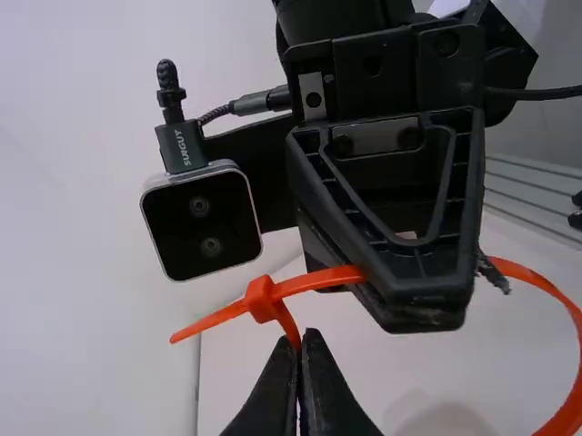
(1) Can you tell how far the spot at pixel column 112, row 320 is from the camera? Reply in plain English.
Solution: Relative to the camera, the spot at pixel column 112, row 320 sits at a depth of 66.0 centimetres.
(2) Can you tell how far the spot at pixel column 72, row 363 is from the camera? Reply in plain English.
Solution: Relative to the camera, the spot at pixel column 72, row 363 sits at a depth of 52.1 centimetres.
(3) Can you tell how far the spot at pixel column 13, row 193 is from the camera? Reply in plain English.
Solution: Relative to the camera, the spot at pixel column 13, row 193 sits at a depth of 63.5 centimetres.
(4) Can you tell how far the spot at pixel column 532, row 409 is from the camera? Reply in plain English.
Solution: Relative to the camera, the spot at pixel column 532, row 409 sits at a depth of 38.0 centimetres.
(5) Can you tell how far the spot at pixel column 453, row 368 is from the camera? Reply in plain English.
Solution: Relative to the camera, the spot at pixel column 453, row 368 sits at a depth of 46.5 centimetres.
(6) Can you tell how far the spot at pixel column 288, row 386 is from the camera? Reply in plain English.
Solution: Relative to the camera, the spot at pixel column 288, row 386 sits at a depth of 6.5 centimetres.
